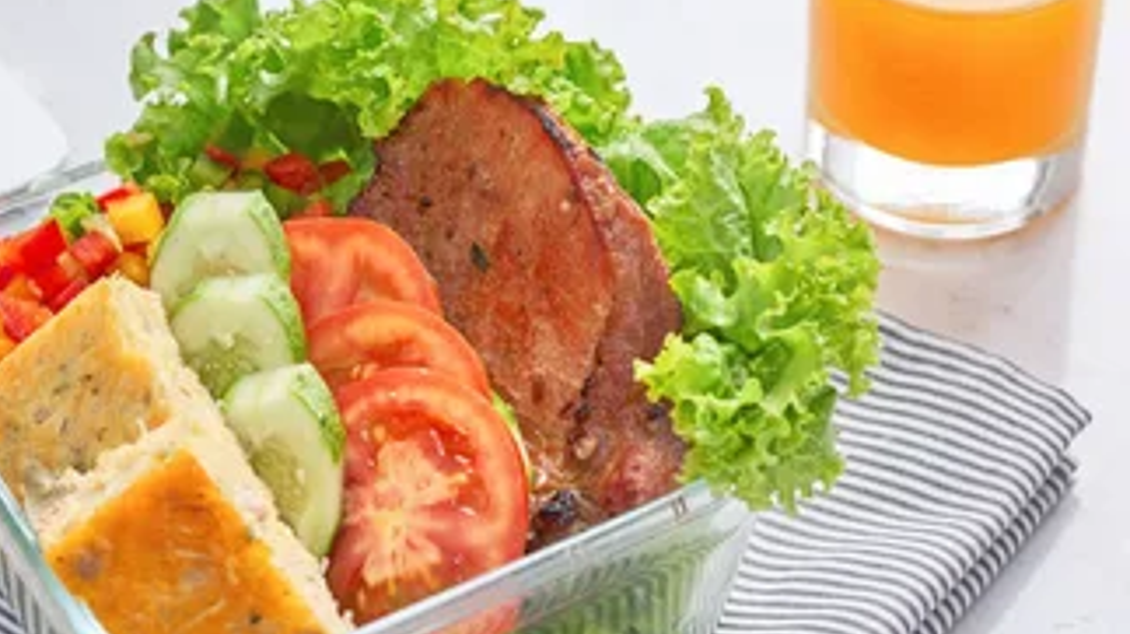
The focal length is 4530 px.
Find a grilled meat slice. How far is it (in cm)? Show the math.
Location: (540, 285)
Edges: (439, 82), (645, 499)
Span in pixels = sqrt((645 - 439)^2 + (499 - 82)^2) = 465 px
True span: about 10.1 cm
Depth = focal length * true span / span in pixels = 4530 * 10.1 / 465 = 98.4 cm
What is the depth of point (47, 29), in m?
1.233
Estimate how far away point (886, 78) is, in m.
1.093
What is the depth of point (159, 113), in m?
1.049
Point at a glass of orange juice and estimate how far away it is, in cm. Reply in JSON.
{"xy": [956, 1], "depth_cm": 107.7}
